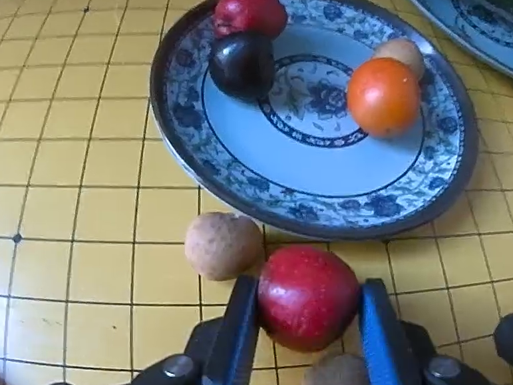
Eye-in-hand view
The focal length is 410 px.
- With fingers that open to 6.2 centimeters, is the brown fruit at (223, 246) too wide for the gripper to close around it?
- Nope
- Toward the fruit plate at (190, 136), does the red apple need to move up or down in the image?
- Up
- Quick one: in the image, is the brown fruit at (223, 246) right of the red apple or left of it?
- Left
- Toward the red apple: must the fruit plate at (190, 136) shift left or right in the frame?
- Right
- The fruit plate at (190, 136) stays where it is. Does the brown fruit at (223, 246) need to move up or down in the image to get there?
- Up
